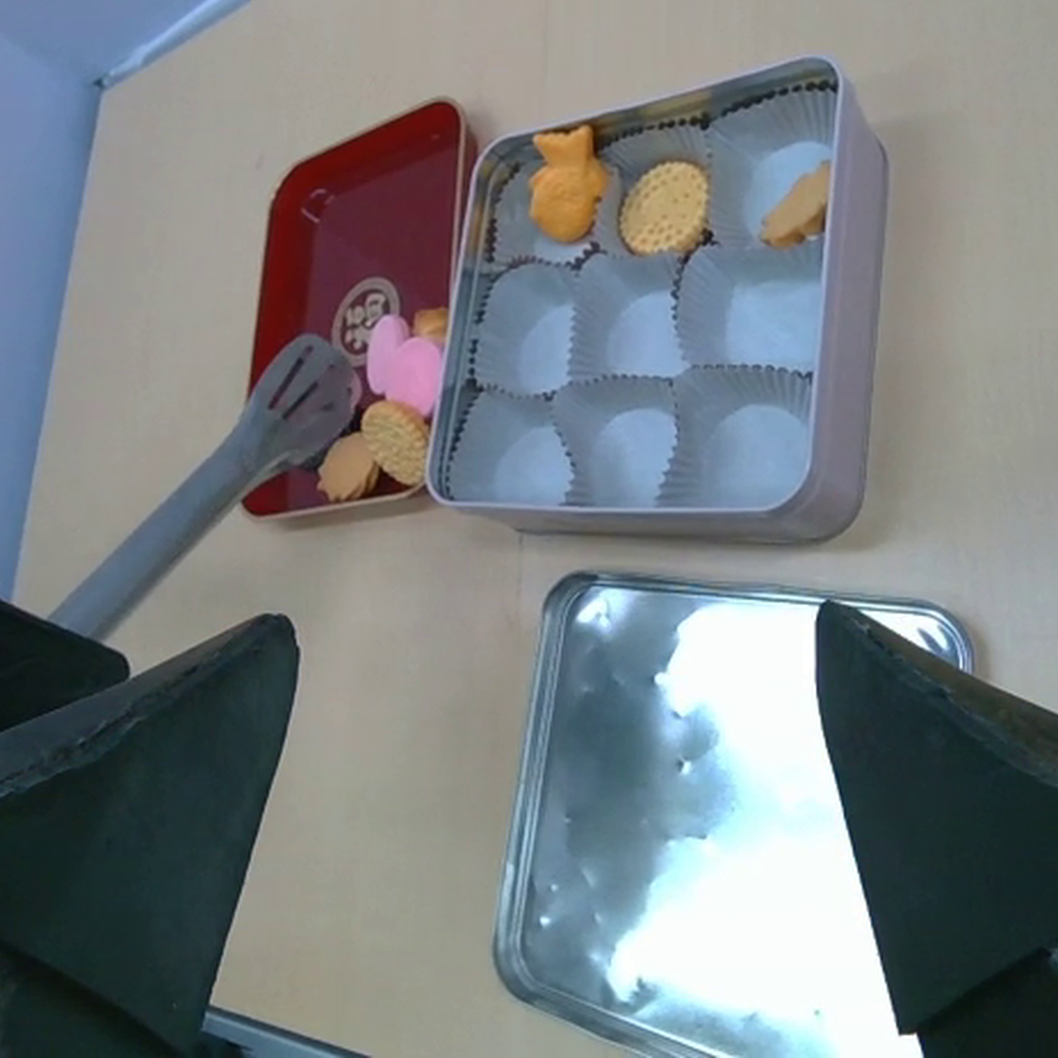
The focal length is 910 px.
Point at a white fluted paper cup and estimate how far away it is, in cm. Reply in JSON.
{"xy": [744, 418], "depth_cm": 37.7}
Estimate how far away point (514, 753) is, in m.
0.417
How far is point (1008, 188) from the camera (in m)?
0.348
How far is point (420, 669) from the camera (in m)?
0.458
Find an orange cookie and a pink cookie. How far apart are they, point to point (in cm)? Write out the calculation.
Orange cookie: pixel (393, 429), depth ~ 46.5 cm
Pink cookie: pixel (388, 334), depth ~ 49.2 cm
Difference across the image ~ 5.6 cm
Depth difference = 49.2 - 46.5 = 2.7 cm
Straight-line distance = sqrt(difference across the image**2 + depth difference**2) = sqrt(5.6**2 + 2.7**2) = 6.2 cm
